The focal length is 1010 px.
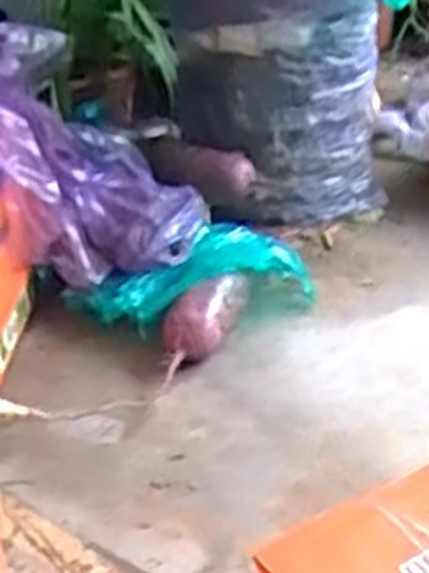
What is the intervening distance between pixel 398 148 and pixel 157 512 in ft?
2.602

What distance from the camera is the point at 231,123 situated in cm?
134.3

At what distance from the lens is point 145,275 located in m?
1.223

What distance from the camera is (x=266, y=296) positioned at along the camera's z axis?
1.283 meters

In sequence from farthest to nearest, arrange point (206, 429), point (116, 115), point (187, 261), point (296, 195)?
point (116, 115) > point (296, 195) > point (187, 261) > point (206, 429)

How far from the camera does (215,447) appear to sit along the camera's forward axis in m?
1.075

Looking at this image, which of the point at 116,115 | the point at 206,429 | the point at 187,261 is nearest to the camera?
the point at 206,429

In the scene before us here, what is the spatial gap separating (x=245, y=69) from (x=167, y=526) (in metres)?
0.589

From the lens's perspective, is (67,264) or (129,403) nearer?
(129,403)

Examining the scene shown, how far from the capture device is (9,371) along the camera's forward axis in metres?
1.264

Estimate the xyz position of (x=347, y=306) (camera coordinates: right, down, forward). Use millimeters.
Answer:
(163, 25, 1227)

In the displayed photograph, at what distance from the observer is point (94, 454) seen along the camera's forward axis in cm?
110.3

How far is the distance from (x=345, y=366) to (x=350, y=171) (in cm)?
35.6

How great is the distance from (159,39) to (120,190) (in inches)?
12.79

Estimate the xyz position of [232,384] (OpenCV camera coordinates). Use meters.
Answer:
(0.021, 0.111, 1.142)

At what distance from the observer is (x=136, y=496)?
1019mm

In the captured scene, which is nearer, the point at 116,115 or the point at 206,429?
the point at 206,429

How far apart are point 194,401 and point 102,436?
108 millimetres

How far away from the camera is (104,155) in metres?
1.255

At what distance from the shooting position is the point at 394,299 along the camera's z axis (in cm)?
125.2

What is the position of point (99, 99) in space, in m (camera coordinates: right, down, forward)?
(-0.170, -0.277, 1.550)

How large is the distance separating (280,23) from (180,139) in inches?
11.71

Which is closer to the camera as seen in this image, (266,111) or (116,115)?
(266,111)
